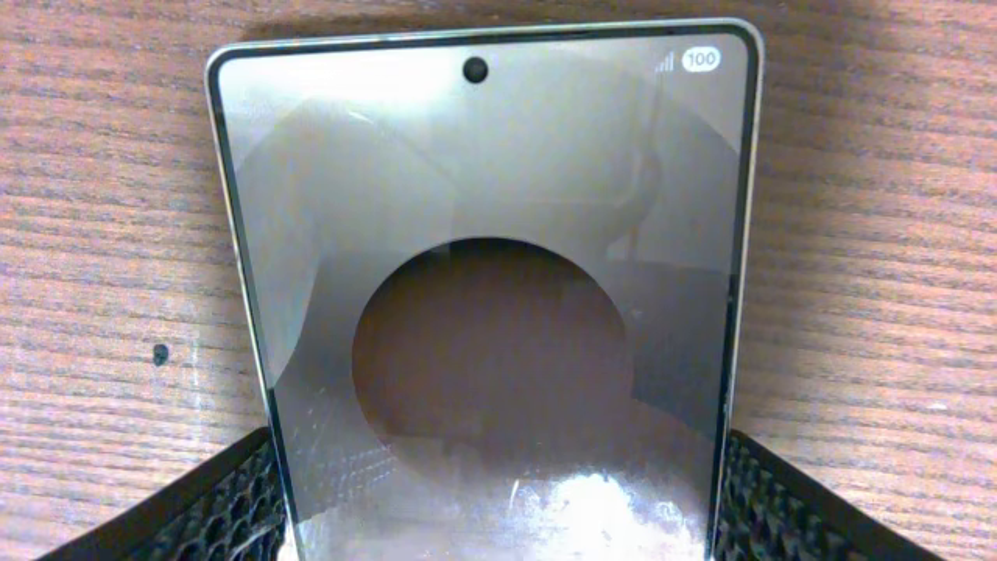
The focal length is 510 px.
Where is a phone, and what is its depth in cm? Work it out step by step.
Pixel: (486, 178)
Edge pixels: (247, 305), (740, 287)
Span in pixels = sqrt((740 - 247)**2 + (305 - 287)**2) = 493 px
Real span ~ 8.2 cm
Depth = focal length * real span / span in pixels = 510 * 8.2 / 493 = 8.5 cm
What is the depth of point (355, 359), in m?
0.086
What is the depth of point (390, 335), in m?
0.085
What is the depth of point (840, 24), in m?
0.075
